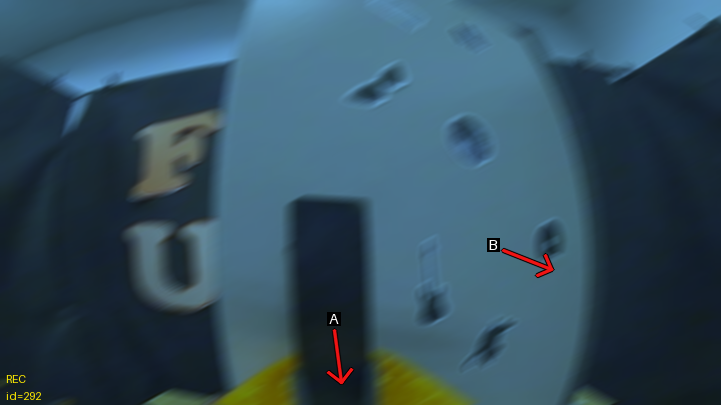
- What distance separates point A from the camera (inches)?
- About 4.5 in
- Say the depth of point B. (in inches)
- About 6.9 in
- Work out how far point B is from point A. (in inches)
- About 5.4 in
